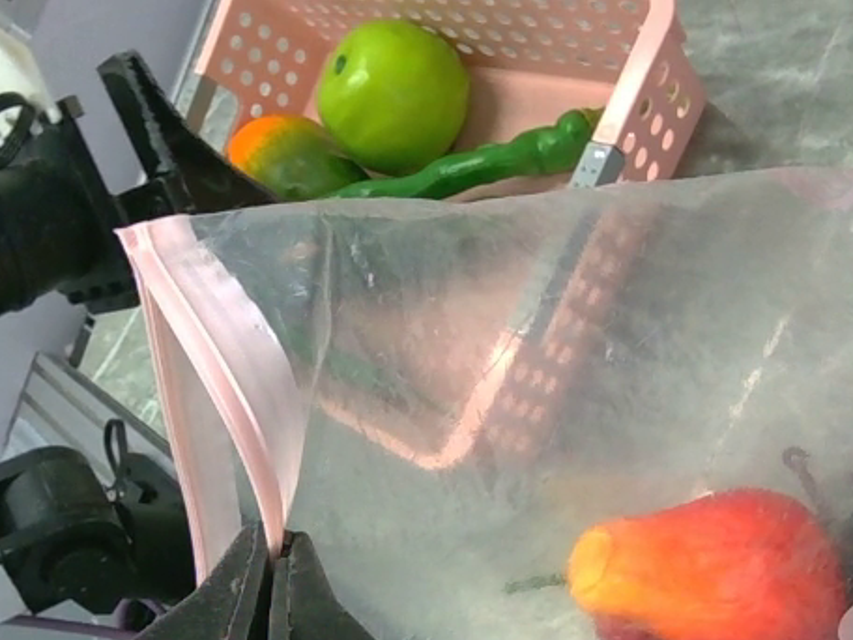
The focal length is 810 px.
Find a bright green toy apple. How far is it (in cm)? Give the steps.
Location: (393, 81)
Opposite edges: (326, 63), (459, 130)
Span in the image = sqrt((459 - 326)**2 + (130 - 63)**2) = 149 px
Actual span ~ 8.0 cm
Depth = focal length * actual span / span in the image = 810 * 8.0 / 149 = 43.5 cm
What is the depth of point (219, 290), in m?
0.152
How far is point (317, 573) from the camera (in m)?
0.117
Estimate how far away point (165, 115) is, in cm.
34.2
